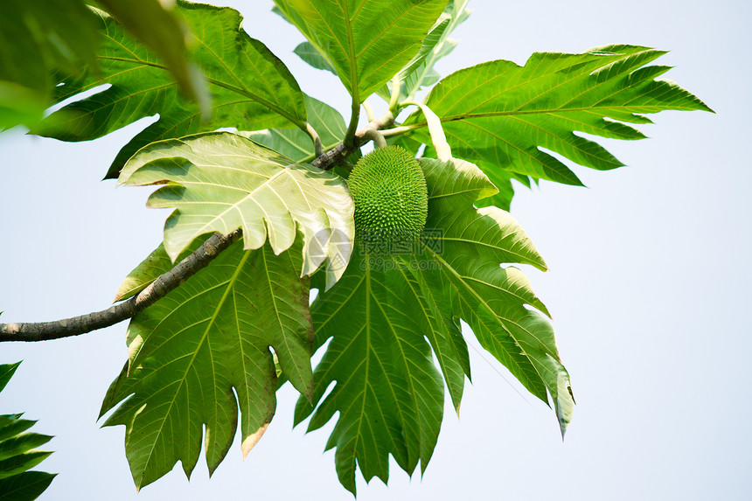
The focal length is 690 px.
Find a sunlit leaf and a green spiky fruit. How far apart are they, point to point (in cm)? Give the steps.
Sunlit leaf: at (246, 197), depth ~ 89.1 cm
Green spiky fruit: at (388, 200), depth ~ 98.8 cm
Difference across the image ~ 18.6 cm
Depth difference = 98.8 - 89.1 = 9.7 cm
Distance = sqrt(difference across the image**2 + depth difference**2) = sqrt(18.6**2 + 9.7**2) = 21.0 cm
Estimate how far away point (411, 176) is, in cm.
101.6
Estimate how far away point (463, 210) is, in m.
1.025
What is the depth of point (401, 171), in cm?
101.0
